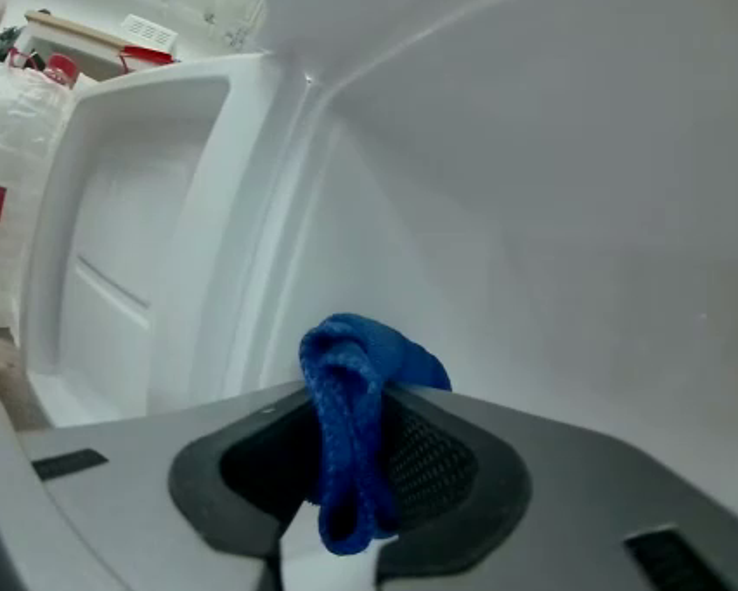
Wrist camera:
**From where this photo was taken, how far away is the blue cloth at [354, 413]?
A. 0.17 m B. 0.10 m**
B.

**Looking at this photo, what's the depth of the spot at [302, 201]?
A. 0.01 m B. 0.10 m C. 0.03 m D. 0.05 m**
B.

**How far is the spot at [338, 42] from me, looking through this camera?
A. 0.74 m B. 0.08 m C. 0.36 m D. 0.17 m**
B.

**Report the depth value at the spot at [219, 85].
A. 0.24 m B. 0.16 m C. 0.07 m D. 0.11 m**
D.

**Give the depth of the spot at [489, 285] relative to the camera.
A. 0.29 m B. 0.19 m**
B.

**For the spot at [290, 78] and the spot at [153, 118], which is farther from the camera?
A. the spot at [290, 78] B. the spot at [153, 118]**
B.

